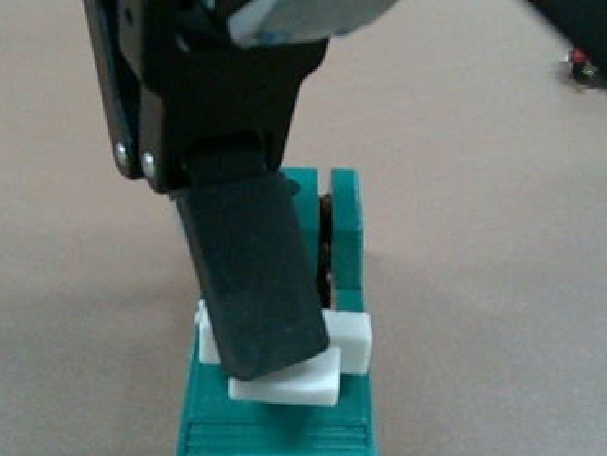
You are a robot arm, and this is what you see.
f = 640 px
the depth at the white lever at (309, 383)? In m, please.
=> 0.127 metres
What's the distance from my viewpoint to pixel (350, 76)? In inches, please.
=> 13.1 inches
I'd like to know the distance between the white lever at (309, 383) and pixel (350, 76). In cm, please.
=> 23.5 centimetres
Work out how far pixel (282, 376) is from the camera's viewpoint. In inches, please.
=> 5.0 inches
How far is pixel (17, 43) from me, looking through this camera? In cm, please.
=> 34.9 centimetres
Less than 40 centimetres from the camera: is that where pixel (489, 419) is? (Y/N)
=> Y
